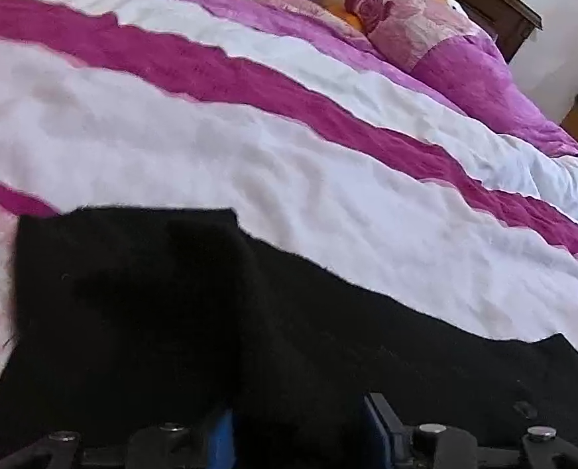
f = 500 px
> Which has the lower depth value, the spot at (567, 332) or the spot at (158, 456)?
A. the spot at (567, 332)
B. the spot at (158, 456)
B. the spot at (158, 456)
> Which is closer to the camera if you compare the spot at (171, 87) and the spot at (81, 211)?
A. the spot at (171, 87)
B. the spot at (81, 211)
B. the spot at (81, 211)
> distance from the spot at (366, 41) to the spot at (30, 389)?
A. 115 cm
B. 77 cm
A. 115 cm
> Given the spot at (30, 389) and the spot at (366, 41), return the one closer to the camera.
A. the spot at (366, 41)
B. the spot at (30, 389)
B. the spot at (30, 389)
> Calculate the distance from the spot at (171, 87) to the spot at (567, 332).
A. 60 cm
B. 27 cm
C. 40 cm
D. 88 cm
C. 40 cm
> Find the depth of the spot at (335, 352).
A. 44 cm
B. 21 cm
B. 21 cm
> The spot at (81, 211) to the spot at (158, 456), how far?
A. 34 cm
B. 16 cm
B. 16 cm
